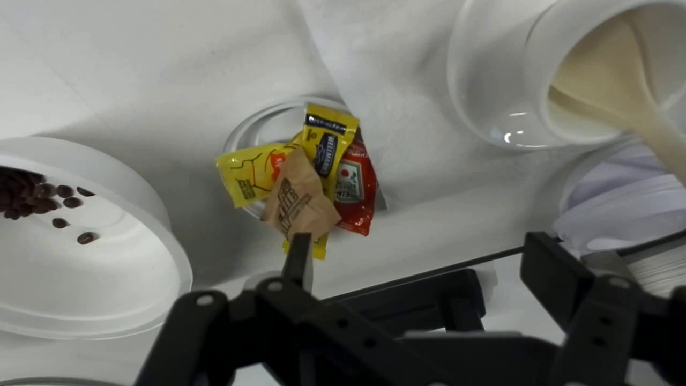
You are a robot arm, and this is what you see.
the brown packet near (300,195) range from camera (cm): 22
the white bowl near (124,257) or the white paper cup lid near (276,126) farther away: white bowl
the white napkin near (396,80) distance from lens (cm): 21
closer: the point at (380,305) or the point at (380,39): point at (380,39)
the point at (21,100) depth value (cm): 20
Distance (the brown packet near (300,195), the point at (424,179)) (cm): 9
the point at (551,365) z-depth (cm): 8
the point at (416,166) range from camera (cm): 25
